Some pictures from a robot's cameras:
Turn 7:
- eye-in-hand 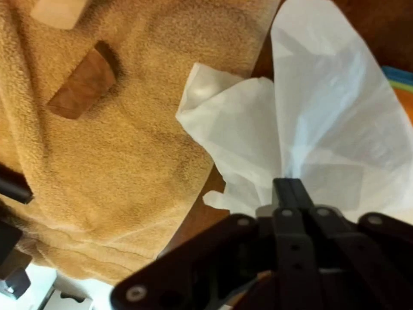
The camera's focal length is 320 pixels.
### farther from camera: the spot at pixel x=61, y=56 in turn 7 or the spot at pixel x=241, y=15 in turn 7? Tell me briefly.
Probably the spot at pixel x=61, y=56 in turn 7.

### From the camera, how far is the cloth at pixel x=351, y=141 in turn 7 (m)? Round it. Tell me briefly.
Around 0.16 m.

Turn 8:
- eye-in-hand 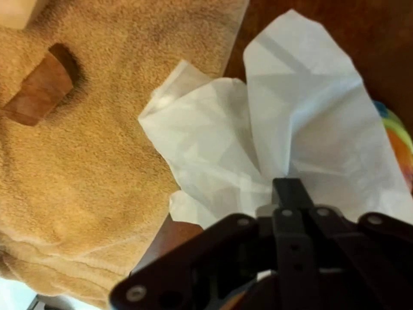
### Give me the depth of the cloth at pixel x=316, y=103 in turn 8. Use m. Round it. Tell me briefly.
I'd say 0.16 m.

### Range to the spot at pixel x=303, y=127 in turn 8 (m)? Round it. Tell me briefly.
That's 0.16 m.

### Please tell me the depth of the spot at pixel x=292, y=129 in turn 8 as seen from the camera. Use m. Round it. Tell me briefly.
0.16 m from the camera.

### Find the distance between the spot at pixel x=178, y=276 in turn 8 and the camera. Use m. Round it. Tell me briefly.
The spot at pixel x=178, y=276 in turn 8 sits about 0.09 m away.

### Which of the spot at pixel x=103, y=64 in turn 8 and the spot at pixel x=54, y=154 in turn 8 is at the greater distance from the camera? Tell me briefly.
That's the spot at pixel x=54, y=154 in turn 8.

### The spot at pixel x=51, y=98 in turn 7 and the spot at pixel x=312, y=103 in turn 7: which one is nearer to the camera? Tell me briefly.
Pretty sure it's the spot at pixel x=312, y=103 in turn 7.

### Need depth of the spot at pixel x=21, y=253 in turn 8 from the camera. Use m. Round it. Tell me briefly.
It's about 0.43 m away.

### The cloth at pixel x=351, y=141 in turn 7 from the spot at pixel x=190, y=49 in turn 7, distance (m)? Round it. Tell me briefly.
0.12 m or so.

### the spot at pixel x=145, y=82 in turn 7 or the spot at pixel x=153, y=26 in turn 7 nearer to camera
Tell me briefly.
The spot at pixel x=153, y=26 in turn 7 is nearer the lens.

